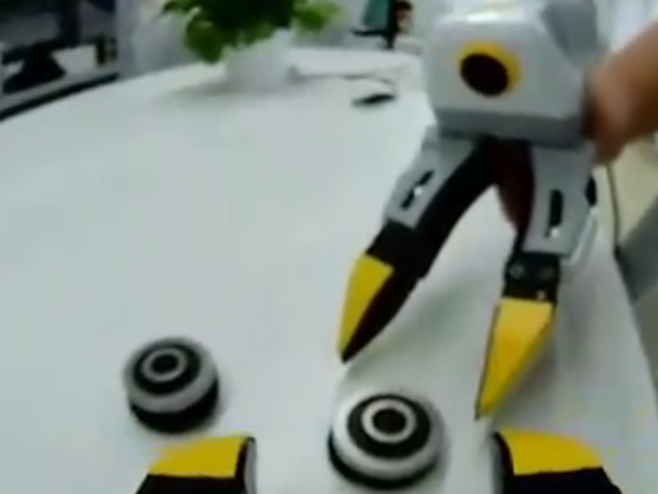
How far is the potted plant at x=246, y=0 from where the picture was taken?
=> 68.9 centimetres
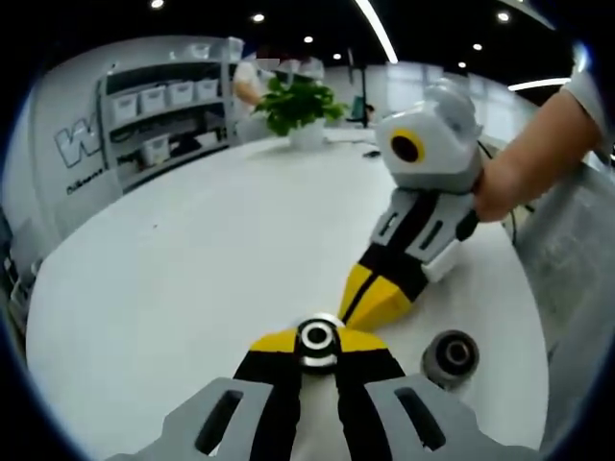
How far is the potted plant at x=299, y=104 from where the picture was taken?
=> 62.3 centimetres
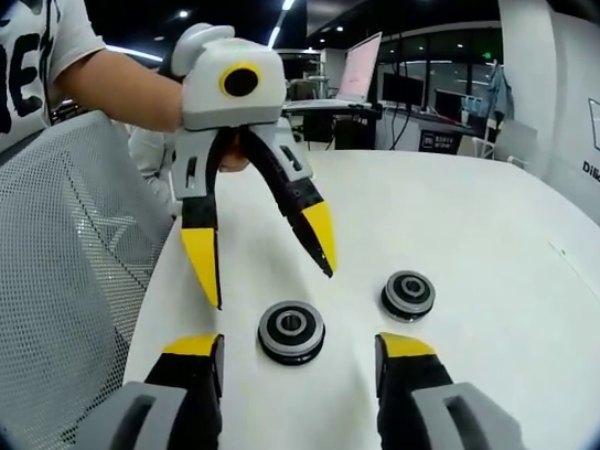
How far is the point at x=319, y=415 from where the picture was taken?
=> 10.0 centimetres
